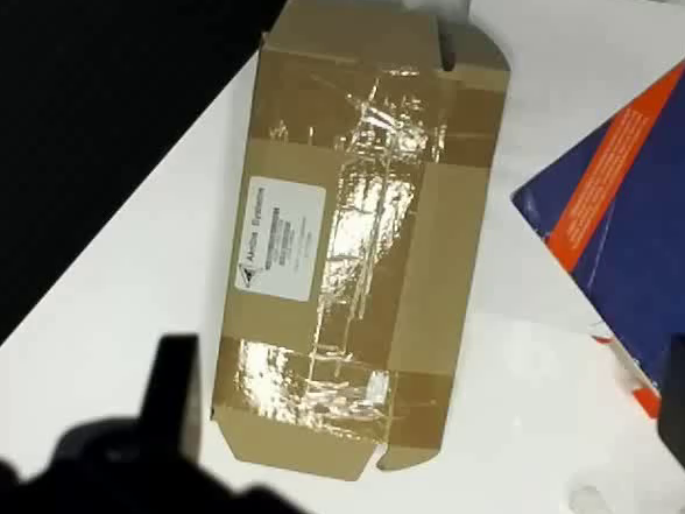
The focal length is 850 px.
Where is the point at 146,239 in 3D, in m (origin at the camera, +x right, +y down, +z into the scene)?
(-0.140, -0.012, 0.598)

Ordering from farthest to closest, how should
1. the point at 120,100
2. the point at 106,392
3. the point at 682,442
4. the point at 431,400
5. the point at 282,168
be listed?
the point at 120,100 → the point at 106,392 → the point at 431,400 → the point at 282,168 → the point at 682,442

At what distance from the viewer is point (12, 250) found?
1.304m

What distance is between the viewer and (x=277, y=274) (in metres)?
0.534

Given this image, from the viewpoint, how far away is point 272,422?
1.832 feet

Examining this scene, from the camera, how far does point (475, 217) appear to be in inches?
20.88

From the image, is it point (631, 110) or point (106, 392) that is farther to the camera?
point (106, 392)

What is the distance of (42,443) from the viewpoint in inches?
24.64

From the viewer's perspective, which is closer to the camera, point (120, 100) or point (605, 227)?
point (605, 227)

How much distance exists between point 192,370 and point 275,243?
0.390 m

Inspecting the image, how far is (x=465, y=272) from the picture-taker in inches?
21.17

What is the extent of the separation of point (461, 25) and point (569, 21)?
0.065 meters

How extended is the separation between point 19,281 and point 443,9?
3.171 feet

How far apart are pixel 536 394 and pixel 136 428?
55.8cm

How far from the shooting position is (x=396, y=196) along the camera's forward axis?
523 millimetres

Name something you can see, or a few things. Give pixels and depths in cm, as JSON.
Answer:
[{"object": "cardboard box", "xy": [355, 243], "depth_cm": 52.9}]

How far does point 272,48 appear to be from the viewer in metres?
0.507

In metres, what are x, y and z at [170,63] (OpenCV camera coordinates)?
(-0.255, -0.286, 1.252)
